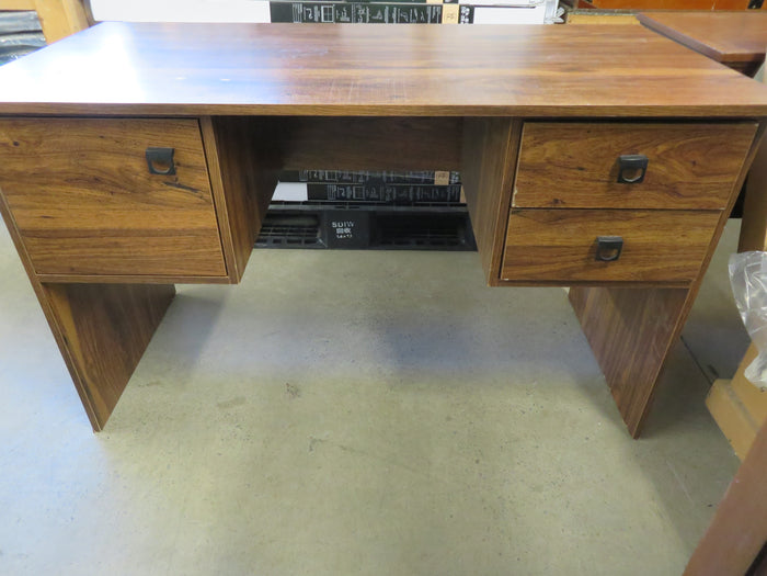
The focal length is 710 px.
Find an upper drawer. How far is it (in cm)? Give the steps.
Location: (603, 150)
Edges: (517, 168), (743, 159)
Apparent size = √((743 - 517)² + (168 - 159)²) = 226 px
True size ≈ 38.4 cm
Distance = focal length · true size / apparent size = 710 · 38.4 / 226 = 120.6 cm
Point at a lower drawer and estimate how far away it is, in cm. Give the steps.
Location: (604, 260)
Edges: (505, 247), (709, 243)
Apparent size = √((709 - 505)² + (247 - 243)²) = 204 px
True size ≈ 36.6 cm
Distance = focal length · true size / apparent size = 710 · 36.6 / 204 = 127.4 cm
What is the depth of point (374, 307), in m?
1.88
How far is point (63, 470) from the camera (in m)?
1.44
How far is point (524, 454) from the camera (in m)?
1.48
